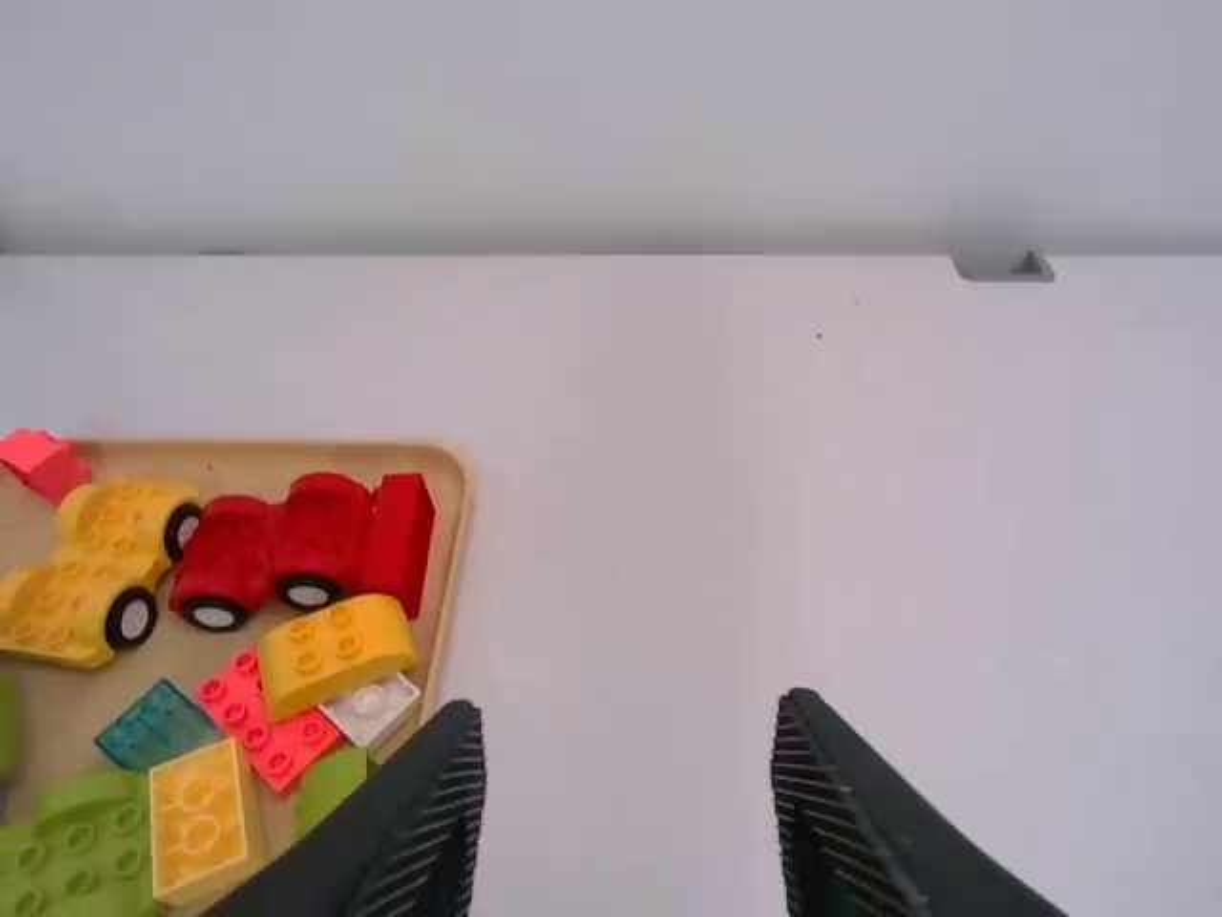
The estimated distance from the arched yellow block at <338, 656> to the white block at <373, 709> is 1 inch.
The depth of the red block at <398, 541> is 14 inches.
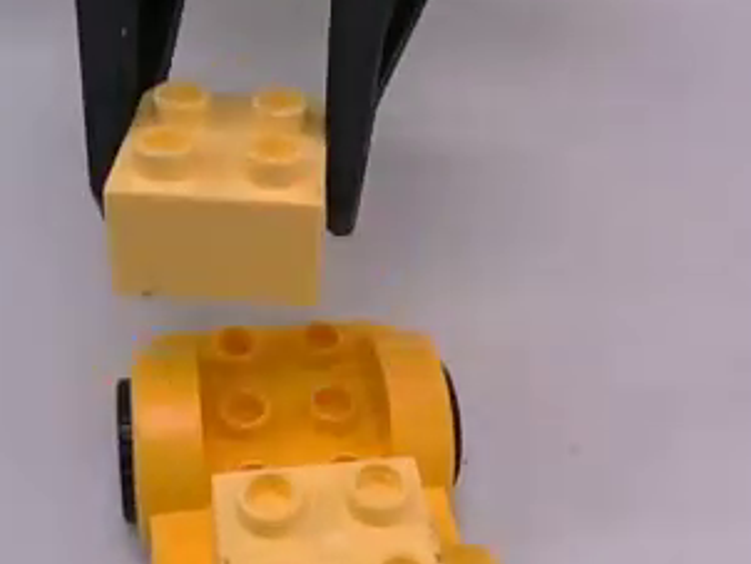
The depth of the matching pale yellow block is 6 inches.
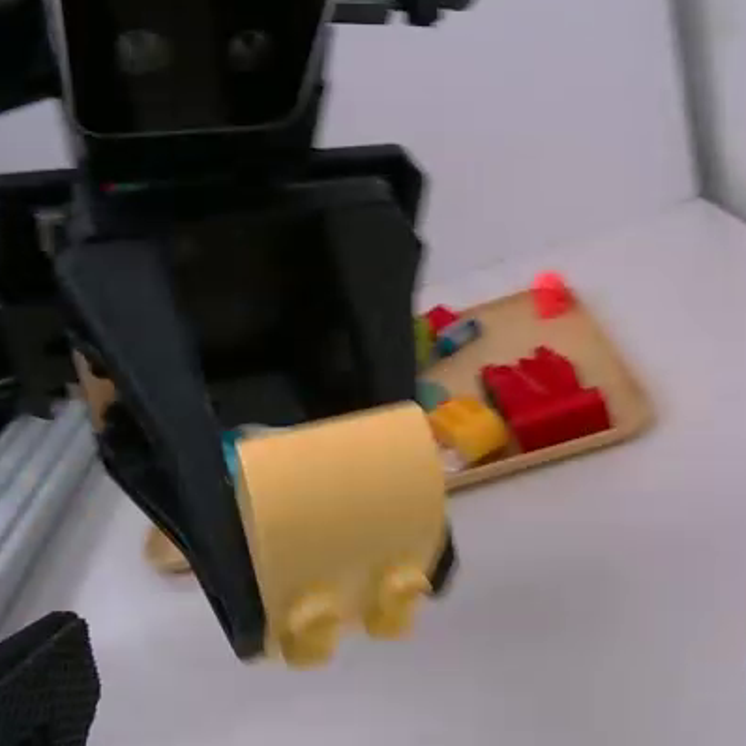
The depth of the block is 5 inches.
